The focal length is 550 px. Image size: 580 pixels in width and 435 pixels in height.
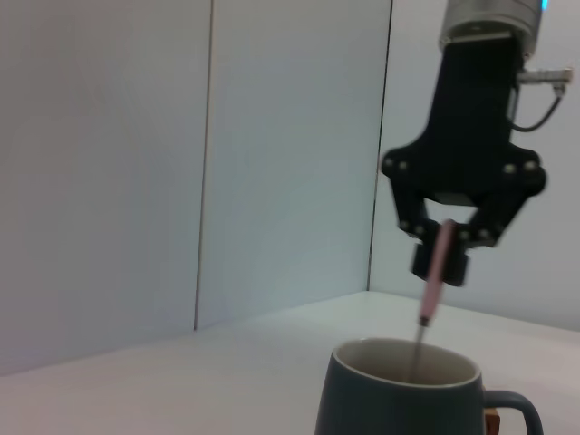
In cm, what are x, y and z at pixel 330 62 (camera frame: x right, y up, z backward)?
(6.7, 23.0, -80.7)

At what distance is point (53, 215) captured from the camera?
494 millimetres

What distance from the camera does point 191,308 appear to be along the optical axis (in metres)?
0.645

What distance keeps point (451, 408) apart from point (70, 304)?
1.263 ft

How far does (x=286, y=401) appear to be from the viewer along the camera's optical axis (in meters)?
0.468

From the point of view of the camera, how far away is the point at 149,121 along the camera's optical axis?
1.852 ft

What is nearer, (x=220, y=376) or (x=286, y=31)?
(x=220, y=376)

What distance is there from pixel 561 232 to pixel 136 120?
620 millimetres

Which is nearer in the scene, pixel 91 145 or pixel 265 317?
pixel 91 145

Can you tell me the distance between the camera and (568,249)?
80.7 centimetres

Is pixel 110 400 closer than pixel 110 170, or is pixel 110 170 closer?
pixel 110 400

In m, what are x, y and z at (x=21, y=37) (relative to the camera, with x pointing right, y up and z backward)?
(-0.214, 0.149, -0.454)

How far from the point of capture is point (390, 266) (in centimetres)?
96.8

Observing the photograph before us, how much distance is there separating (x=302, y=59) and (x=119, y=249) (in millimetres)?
370

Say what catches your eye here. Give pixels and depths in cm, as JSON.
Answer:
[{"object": "tiled wall", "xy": [182, 163], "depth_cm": 60.5}, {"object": "cup", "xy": [399, 408], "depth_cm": 25.0}]

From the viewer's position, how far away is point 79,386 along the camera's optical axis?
0.473m

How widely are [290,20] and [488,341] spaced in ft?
1.589

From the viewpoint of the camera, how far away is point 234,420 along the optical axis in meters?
0.425
